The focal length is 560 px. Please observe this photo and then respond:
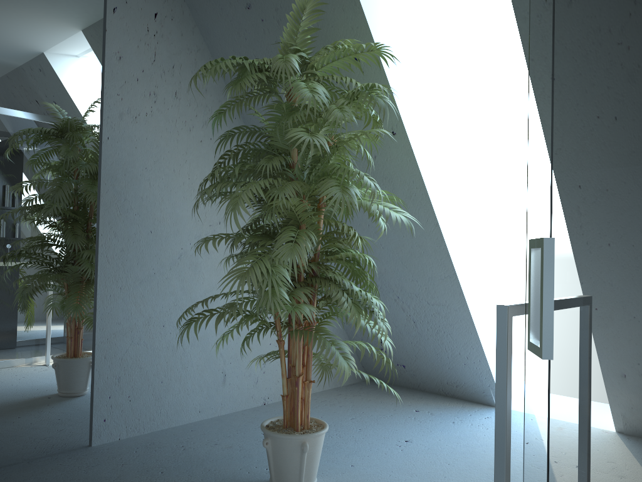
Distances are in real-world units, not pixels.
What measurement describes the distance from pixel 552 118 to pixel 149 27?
108 inches

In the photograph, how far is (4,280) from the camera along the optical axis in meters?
2.48

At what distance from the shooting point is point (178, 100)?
3.12 m

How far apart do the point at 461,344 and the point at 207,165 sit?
193cm

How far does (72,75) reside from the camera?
270cm

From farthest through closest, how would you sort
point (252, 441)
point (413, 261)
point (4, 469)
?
point (413, 261), point (252, 441), point (4, 469)

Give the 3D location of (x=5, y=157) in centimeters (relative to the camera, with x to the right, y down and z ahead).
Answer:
(-141, -37, 248)

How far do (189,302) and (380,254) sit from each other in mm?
1192

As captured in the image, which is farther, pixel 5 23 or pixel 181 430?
pixel 181 430

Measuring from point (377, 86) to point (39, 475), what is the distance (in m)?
2.14

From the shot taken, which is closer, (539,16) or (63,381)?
(539,16)

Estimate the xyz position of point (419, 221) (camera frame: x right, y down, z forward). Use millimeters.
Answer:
(553, -107, 3113)

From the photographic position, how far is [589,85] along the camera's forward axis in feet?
2.36

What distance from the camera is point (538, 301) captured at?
721 millimetres

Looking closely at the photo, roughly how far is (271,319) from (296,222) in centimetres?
152

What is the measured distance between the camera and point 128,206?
290 cm

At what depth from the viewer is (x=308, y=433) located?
221 cm

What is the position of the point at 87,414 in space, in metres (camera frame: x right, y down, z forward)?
(-1.16, 0.86, 2.75)

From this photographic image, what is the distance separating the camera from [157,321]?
302cm

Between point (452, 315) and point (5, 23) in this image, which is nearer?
point (5, 23)

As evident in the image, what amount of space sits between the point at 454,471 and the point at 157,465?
4.44 feet

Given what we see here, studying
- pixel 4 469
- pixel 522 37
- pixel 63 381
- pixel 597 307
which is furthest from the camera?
pixel 63 381

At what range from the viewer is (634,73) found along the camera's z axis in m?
0.71
